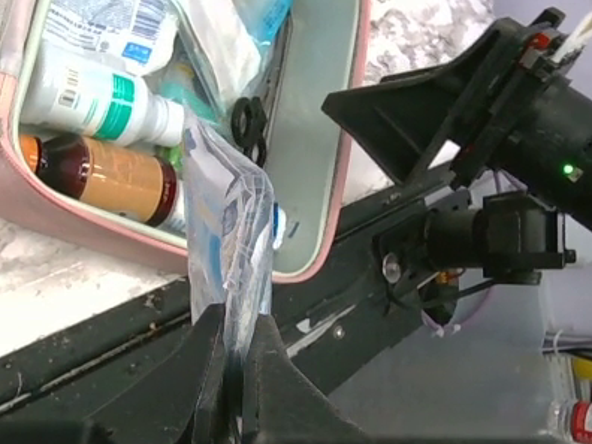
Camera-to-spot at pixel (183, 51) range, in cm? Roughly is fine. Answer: 39 cm
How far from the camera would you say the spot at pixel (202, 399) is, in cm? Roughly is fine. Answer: 9 cm
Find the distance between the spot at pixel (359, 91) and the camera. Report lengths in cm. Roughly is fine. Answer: 35 cm
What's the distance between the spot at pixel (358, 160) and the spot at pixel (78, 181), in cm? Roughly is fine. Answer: 32 cm
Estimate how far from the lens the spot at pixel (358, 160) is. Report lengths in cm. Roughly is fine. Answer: 57 cm
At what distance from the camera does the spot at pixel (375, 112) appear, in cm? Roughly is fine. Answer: 35 cm
